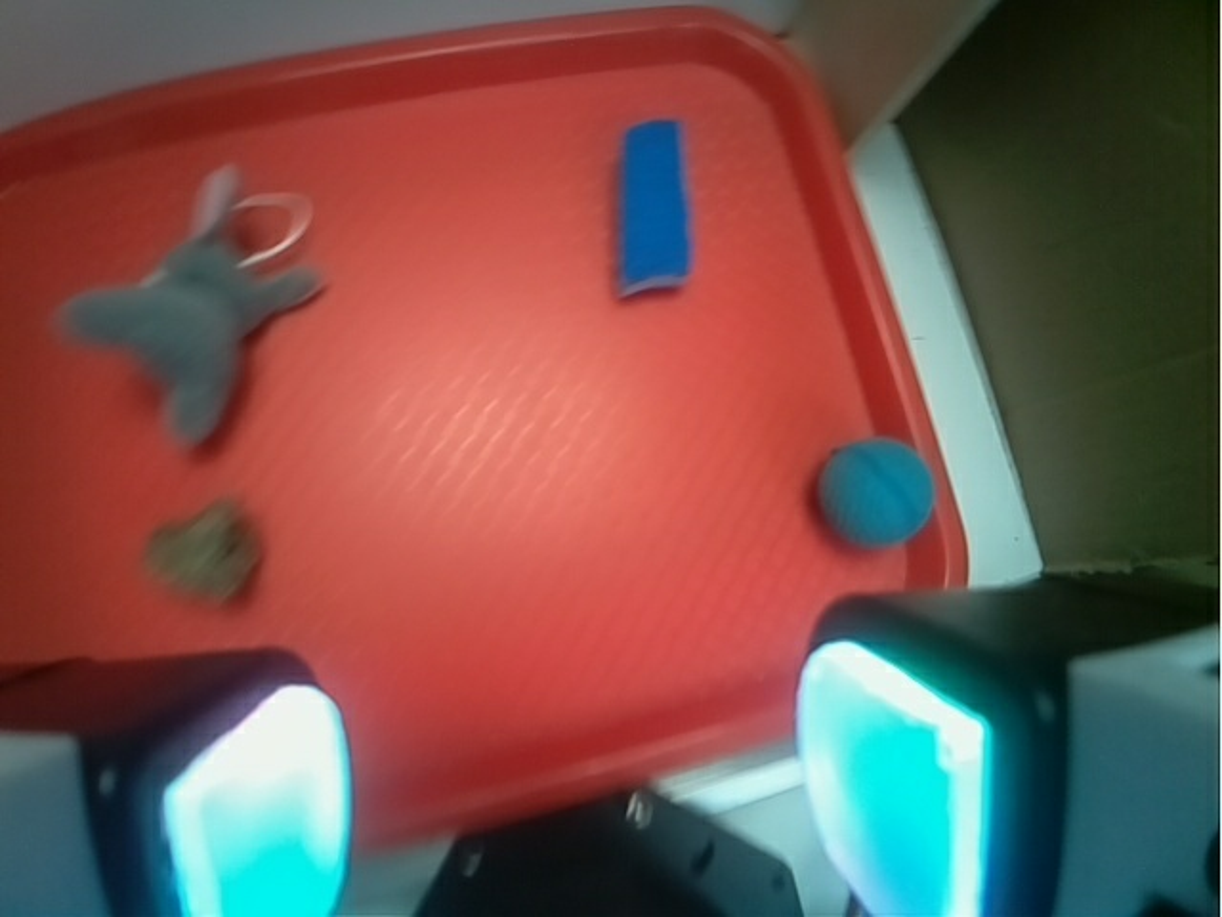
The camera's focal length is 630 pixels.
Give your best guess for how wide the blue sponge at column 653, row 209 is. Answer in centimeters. ~2.7cm
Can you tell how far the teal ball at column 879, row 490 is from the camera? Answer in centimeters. ~22.5cm
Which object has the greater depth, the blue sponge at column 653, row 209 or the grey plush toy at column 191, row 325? the blue sponge
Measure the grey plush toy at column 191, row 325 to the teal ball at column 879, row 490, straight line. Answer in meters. ~0.244m
